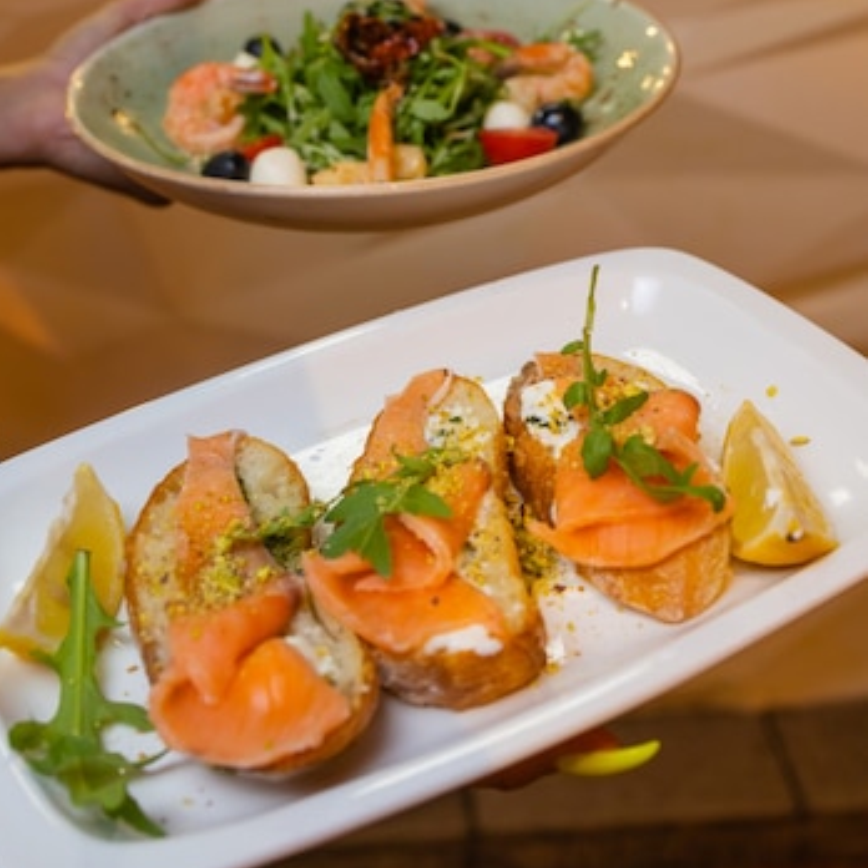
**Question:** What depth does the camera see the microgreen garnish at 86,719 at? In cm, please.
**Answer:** around 68.9 cm

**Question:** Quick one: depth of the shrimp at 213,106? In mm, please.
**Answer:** around 961 mm

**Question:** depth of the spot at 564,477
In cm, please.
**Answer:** around 75.8 cm

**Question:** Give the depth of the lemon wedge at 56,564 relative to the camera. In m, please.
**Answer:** around 0.728 m

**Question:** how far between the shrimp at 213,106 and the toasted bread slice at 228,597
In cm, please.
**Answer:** around 29.2 cm

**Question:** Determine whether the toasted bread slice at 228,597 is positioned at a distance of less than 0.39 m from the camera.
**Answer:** no

